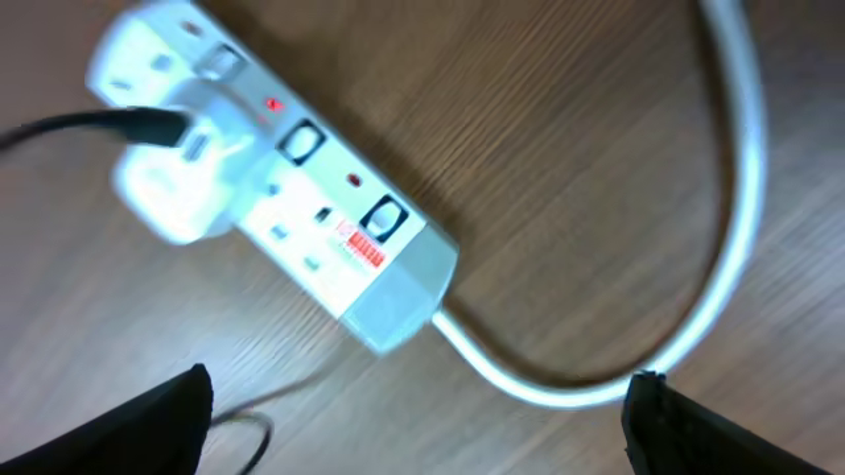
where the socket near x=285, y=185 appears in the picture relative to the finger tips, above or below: Above.
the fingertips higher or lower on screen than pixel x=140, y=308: Lower.
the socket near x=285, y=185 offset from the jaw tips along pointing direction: 133 mm.
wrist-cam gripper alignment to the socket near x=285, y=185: Left by 67 mm, up by 5 mm.
